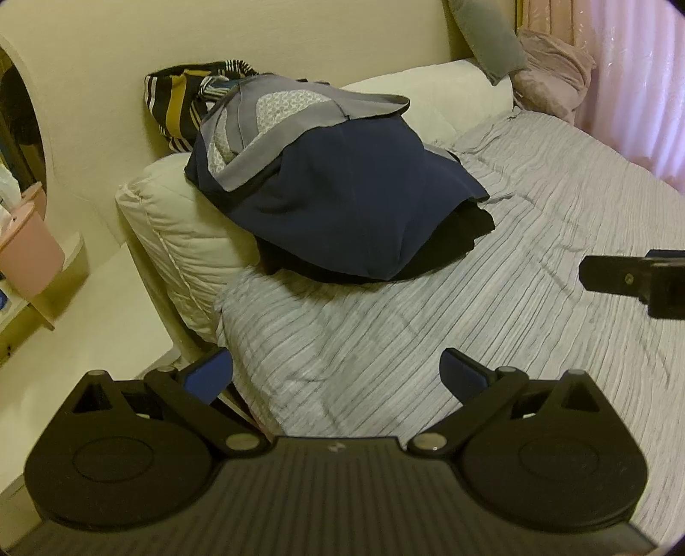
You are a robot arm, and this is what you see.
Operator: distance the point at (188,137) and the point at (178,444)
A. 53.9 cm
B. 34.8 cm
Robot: A
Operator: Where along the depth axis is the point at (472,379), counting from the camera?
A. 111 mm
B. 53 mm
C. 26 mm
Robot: A
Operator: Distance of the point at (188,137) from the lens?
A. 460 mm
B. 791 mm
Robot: A
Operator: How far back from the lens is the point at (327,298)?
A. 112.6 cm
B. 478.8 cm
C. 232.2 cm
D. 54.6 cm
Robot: D
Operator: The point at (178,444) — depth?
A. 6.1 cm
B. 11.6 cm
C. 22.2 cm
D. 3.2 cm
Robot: A
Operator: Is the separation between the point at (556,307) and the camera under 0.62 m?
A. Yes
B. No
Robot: A
